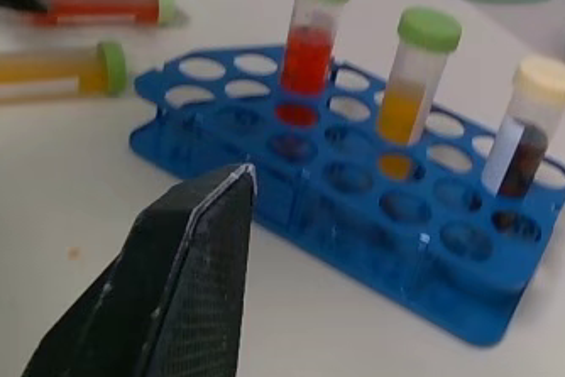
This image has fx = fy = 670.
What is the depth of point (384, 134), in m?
0.394
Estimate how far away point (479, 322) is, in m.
0.342
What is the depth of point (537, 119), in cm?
34.8
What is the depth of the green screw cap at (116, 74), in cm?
42.5
